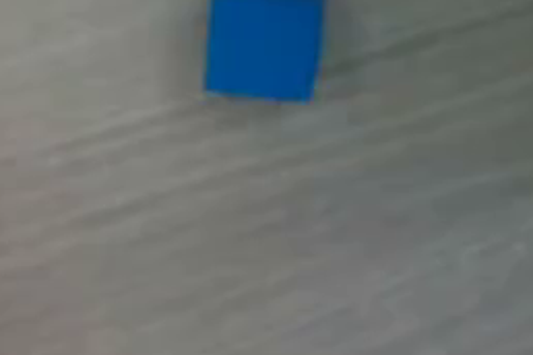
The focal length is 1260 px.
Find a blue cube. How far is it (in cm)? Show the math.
Position in the image: (265, 27)
Endpoints: (208, 31), (321, 42)
Size in the image = √((321 − 208)² + (42 − 31)²) = 114 px
Actual size ≈ 2.7 cm
Depth = focal length × actual size / size in the image = 1260 × 2.7 / 114 = 29.8 cm
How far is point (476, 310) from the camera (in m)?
0.347
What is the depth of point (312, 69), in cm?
30.3
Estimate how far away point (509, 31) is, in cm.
32.8
